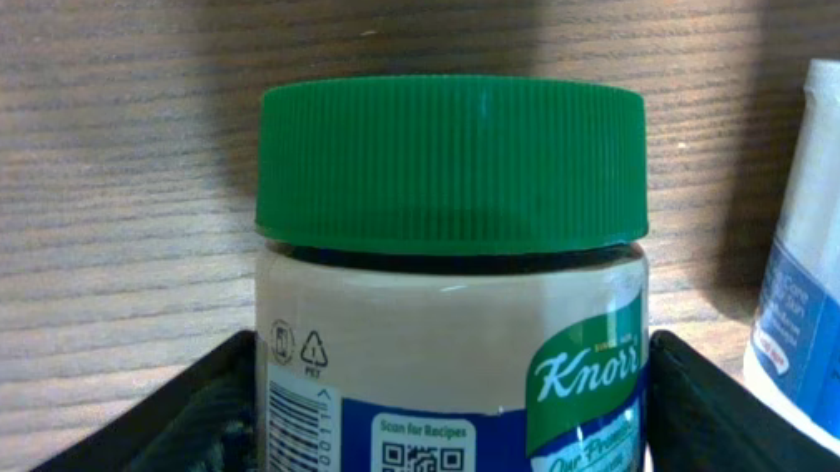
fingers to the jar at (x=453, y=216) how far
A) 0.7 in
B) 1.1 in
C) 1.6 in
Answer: C
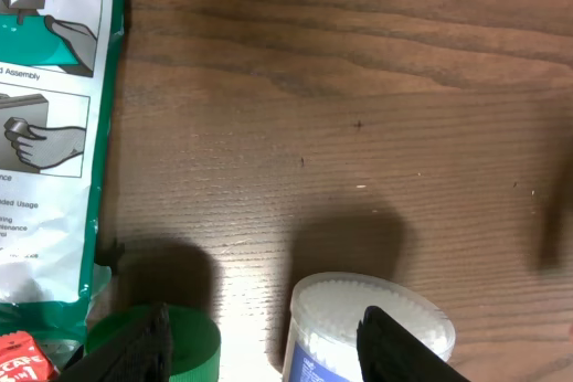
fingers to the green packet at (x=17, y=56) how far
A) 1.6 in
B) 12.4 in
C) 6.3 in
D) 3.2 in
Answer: C
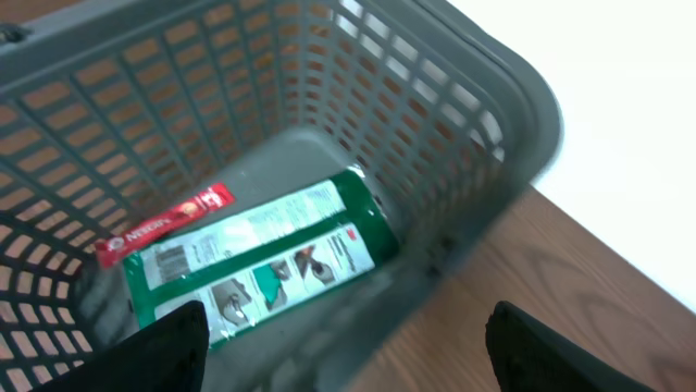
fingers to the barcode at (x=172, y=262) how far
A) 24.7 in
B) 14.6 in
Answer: B
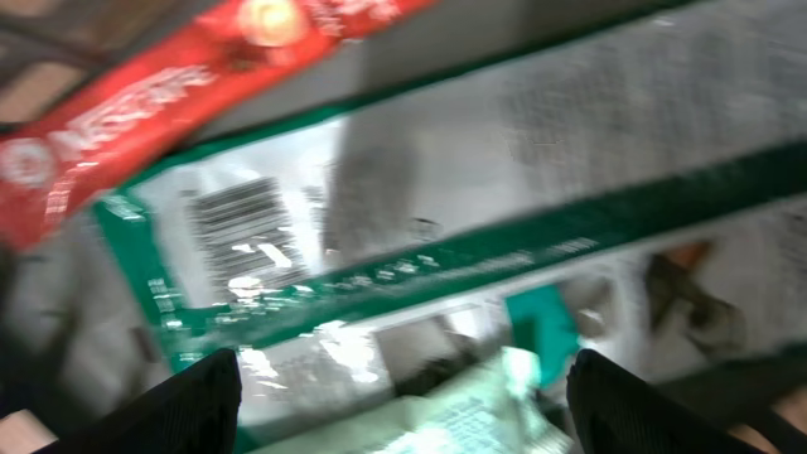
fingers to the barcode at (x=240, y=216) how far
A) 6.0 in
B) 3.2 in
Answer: B
